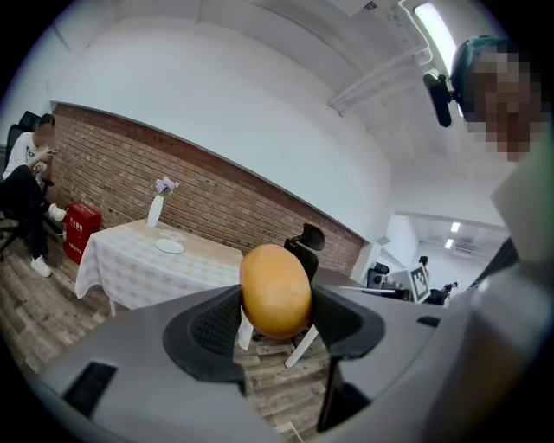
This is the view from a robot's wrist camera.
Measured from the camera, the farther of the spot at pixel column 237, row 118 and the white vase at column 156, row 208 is the spot at pixel column 237, row 118.
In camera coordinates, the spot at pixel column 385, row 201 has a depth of 2.12 meters.
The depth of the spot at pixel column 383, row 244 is 2.13 meters.
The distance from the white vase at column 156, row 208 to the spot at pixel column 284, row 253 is 0.98 meters.
